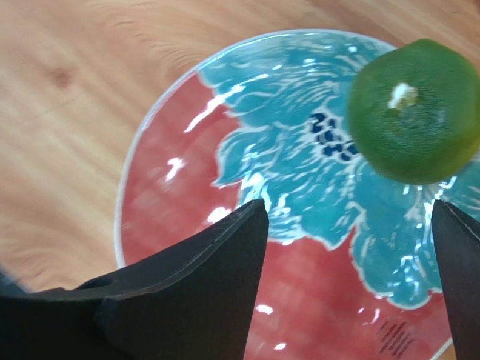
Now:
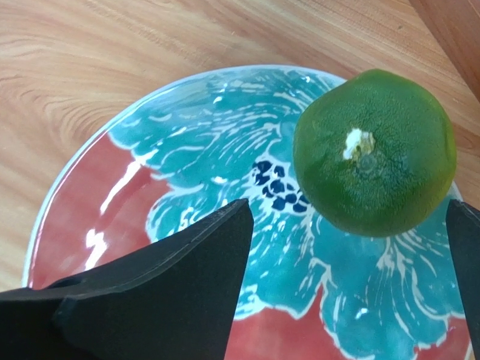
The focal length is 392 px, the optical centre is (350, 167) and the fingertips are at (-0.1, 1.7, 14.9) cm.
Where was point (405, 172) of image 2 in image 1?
[440, 124]
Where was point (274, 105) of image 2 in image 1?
[335, 66]
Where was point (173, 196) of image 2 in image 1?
[242, 132]
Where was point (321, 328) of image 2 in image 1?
[349, 261]
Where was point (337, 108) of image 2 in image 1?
[389, 65]
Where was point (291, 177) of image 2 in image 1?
[341, 129]
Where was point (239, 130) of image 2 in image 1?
[303, 84]
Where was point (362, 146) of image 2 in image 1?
[406, 98]
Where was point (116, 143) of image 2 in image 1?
[202, 82]
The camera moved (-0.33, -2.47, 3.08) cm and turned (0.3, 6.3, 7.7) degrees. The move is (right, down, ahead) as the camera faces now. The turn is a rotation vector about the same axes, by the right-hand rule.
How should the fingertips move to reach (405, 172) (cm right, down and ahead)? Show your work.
Same point in image 1: (440, 124)
Lens distortion: small
Corrected for the turn = (440, 124) rotated by (-0.3, -6.3, -7.7) degrees = (389, 118)
Disparity in y = 118 - 172 = -54 px
Pixels from centre = 118 - 167 = -49 px
Depth = (focal length * move down - pixels from centre * move ahead) / disparity = (392 * (-2.47) - (-49) * 3.08) / (-54) = (-968.24 - (-150.92)) / (-54) = -817.32 / (-54) = 15.1 cm
Right of the camera = (x - centre x) * depth / focal length = (405 - 350) * 15.1 / 392 = 2.1 cm
Down from the camera = (y - centre y) * depth / focal length = (172 - 167) * 15.1 / 392 = 0.2 cm
Offset = (right, down, depth) - fingertips = (2.1, 0.2, 15.1) - (-0.1, 1.7, 14.9) = (2.2, -1.5, 0.2) cm
Between the fingers? maybe
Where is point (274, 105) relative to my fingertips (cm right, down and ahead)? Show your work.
Same point in image 1: (335, 66)
Lens distortion: small
Corrected for the turn = (335, 66) rotated by (-0.3, -6.3, -7.7) degrees = (278, 73)
Disparity in y = 73 - 105 = -32 px
Pixels from centre = 73 - 167 = -94 px
Depth = (focal length * move down - pixels from centre * move ahead) / disparity = (392 * (-2.47) - (-94) * 3.08) / (-32) = (-968.24 - (-289.52)) / (-32) = -678.72 / (-32) = 21.2 cm
Right of the camera = (x - centre x) * depth / focal length = (274 - 350) * 21.2 / 392 = -4.1 cm
Down from the camera = (y - centre y) * depth / focal length = (105 - 167) * 21.2 / 392 = -3.4 cm
Offset = (right, down, depth) - fingertips = (-4.1, -3.4, 21.2) - (-0.1, 1.7, 14.9) = (-4.0, -5.1, 6.3) cm
Between the fingers? no
